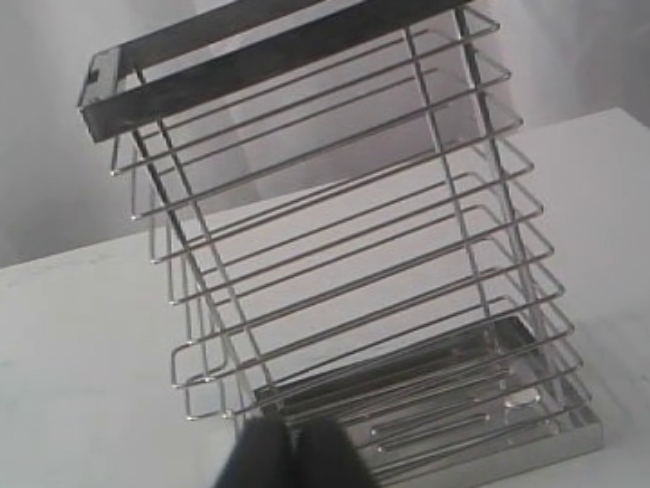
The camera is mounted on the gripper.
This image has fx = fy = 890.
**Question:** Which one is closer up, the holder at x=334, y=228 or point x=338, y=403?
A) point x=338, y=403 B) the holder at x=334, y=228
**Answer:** A) point x=338, y=403

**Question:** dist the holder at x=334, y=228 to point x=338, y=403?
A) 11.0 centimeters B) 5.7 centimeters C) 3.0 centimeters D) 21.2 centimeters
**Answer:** D) 21.2 centimeters

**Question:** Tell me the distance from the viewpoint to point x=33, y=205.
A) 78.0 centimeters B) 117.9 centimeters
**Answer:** A) 78.0 centimeters

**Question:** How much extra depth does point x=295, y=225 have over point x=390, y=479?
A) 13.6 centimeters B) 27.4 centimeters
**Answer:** B) 27.4 centimeters

